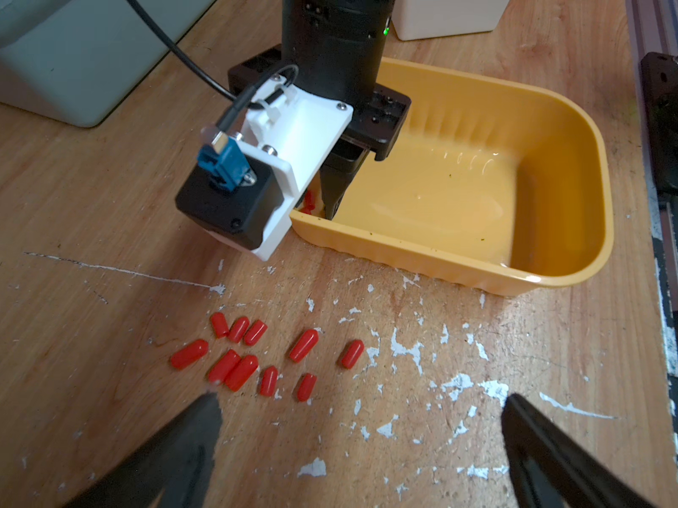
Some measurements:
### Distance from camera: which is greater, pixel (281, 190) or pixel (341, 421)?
Farther: pixel (341, 421)

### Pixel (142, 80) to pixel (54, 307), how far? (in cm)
24.6 cm

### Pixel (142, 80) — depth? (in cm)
It's about 33.6 cm away.

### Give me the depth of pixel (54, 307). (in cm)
Approximately 24.0 cm.

